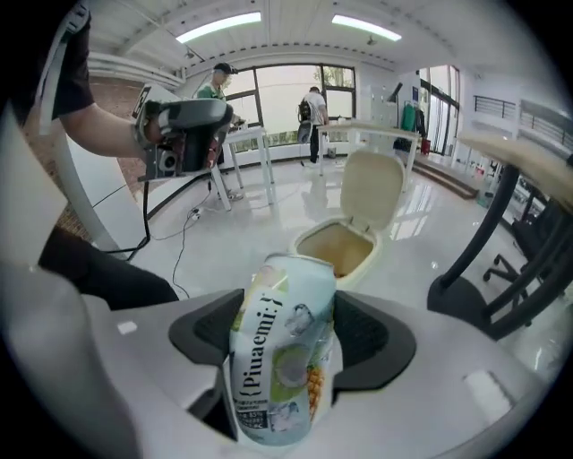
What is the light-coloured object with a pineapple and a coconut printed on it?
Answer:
It is a drink can.
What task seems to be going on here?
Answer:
The gripper seems to be putting a drink can into a trash bin.
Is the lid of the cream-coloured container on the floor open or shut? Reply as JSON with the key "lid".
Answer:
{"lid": "open"}
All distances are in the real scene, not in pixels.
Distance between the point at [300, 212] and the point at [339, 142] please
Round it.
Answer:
It comes to 10ft.
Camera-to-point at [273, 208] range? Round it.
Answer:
Estimated at 4ft.
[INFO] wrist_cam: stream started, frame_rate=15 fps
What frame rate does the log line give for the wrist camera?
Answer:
15 fps
